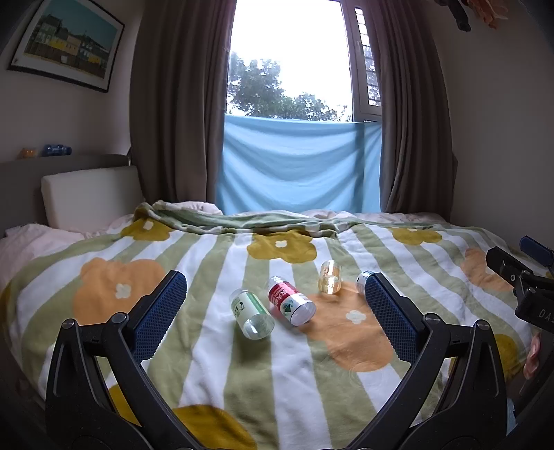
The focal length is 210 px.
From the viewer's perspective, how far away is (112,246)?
24.48 inches

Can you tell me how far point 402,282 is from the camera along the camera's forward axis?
20.75 inches

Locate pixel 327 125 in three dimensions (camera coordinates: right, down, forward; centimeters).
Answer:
(34.2, -62.4, 130.8)

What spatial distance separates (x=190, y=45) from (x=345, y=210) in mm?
1542

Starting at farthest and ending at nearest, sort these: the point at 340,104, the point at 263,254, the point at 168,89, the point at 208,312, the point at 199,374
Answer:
the point at 340,104 > the point at 168,89 > the point at 263,254 > the point at 208,312 > the point at 199,374

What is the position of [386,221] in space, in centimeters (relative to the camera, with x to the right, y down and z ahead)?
(59.9, 1.1, 105.9)

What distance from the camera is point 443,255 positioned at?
23.31 inches

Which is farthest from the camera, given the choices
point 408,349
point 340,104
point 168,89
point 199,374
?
point 340,104

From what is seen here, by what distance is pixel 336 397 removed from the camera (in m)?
0.244

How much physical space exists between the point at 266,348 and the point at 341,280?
0.312 metres

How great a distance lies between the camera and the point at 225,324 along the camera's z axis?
40.9 cm

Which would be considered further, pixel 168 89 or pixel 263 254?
pixel 168 89

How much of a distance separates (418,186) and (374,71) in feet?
2.976

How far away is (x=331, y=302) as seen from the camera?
0.488 m

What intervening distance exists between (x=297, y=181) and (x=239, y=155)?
409mm

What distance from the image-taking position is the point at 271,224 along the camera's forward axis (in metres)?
0.909

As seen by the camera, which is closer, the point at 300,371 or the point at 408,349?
the point at 408,349

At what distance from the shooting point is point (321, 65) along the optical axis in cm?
125.2

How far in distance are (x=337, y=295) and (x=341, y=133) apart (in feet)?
3.783

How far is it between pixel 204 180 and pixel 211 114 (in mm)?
407

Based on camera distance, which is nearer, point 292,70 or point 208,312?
point 208,312

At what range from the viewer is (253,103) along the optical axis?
129.5 centimetres

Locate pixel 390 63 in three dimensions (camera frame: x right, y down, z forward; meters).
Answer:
(0.781, -1.062, 1.011)
